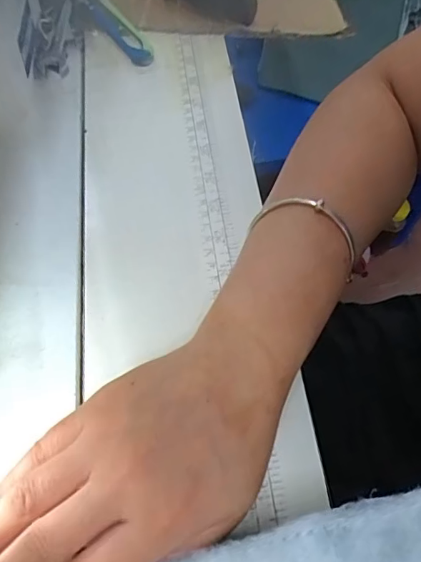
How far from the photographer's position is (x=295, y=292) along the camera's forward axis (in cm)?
24.1

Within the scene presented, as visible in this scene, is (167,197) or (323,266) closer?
(323,266)

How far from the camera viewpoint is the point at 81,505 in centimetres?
19.4

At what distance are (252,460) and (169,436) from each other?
0.041 m

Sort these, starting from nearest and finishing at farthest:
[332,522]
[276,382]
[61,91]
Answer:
[332,522] < [276,382] < [61,91]

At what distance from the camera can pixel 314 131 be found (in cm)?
30.3

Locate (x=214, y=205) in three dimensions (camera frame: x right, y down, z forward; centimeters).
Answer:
(0.3, -5.3, 32.7)

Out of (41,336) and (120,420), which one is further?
(41,336)

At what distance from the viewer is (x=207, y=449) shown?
205 millimetres

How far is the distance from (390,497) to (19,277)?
23.5 centimetres

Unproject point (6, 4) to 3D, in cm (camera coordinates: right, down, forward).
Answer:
(-13.2, -17.9, 30.3)

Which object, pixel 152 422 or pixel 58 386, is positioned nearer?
pixel 152 422

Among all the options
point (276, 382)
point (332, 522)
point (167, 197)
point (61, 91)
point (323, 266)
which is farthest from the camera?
point (167, 197)

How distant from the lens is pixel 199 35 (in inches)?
16.39

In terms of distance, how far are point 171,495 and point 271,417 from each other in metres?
0.057

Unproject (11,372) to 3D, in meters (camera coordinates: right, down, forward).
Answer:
(-0.109, 0.050, 0.262)

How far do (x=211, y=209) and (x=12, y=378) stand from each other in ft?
0.533

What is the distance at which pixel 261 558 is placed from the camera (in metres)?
0.200

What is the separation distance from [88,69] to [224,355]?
0.926ft

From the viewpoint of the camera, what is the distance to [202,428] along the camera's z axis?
20.9 centimetres

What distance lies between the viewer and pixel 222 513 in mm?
203

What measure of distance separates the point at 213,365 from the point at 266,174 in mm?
463

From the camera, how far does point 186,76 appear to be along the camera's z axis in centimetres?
38.6
